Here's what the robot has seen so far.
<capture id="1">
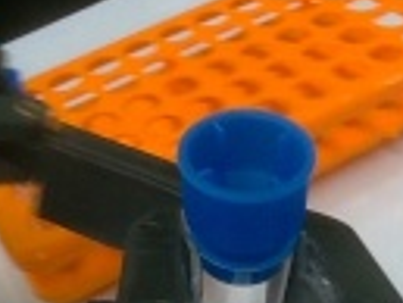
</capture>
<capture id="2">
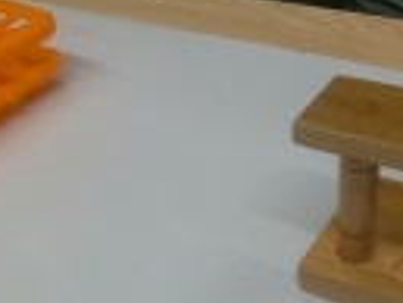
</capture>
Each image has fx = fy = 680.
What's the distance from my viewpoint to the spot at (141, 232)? Depth: 330 millimetres.
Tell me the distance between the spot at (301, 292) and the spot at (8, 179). Looks like 185 millimetres.
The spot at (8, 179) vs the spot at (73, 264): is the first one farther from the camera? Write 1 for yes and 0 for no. 1
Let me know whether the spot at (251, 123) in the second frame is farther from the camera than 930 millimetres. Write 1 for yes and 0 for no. 0
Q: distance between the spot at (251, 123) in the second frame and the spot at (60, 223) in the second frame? Close to 122 millimetres.
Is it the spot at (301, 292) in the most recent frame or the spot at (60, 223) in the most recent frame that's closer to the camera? The spot at (301, 292) in the most recent frame is closer.
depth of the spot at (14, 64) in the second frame Around 446 millimetres.
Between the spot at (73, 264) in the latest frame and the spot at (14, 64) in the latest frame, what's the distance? Roughly 180 millimetres in a straight line.
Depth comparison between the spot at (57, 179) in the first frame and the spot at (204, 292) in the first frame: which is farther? Farther: the spot at (57, 179) in the first frame
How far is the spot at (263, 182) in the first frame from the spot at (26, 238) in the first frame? I get 214 millimetres.
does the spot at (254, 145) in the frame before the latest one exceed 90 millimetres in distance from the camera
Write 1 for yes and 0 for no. 0
